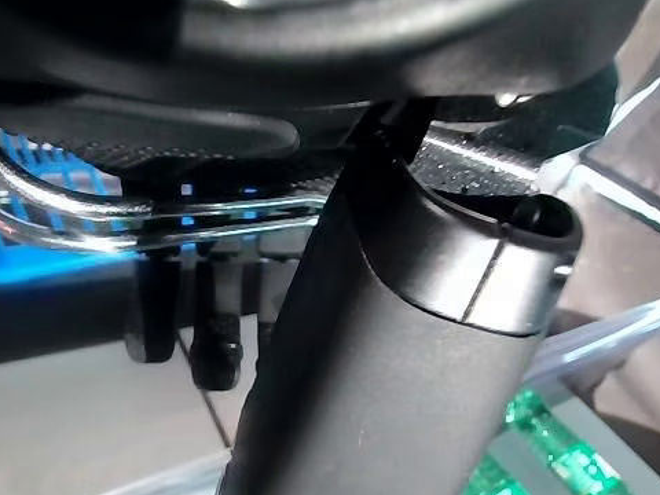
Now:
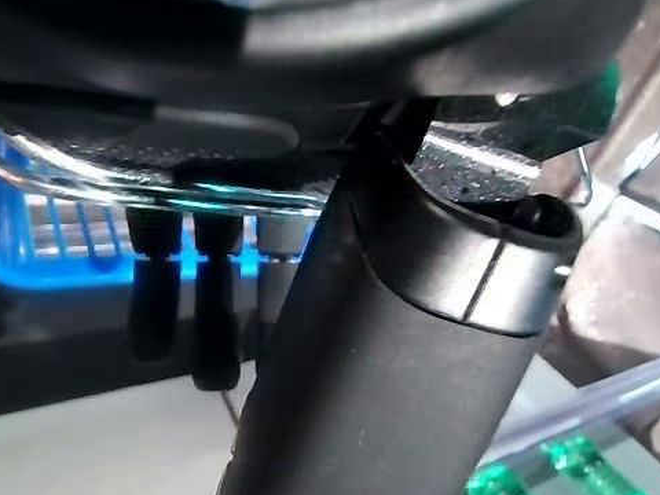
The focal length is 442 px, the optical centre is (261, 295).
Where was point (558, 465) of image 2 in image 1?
[508, 418]
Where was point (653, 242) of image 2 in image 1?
[607, 211]
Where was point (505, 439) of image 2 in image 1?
hidden
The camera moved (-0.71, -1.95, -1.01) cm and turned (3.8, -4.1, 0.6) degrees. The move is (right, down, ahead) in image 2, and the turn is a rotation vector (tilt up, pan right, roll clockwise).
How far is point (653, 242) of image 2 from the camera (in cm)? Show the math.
Match in image 1: (607, 211)
Lens distortion: small
Corrected for the turn = (607, 211) rotated by (-3.8, 4.1, -0.6) degrees = (656, 233)
Disparity in y = 233 - 242 = -9 px, too small to triangulate
Depth ≈ 93.3 cm
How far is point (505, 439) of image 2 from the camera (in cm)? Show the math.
Match in image 1: hidden, so can't triangulate
Depth ≈ 50.4 cm
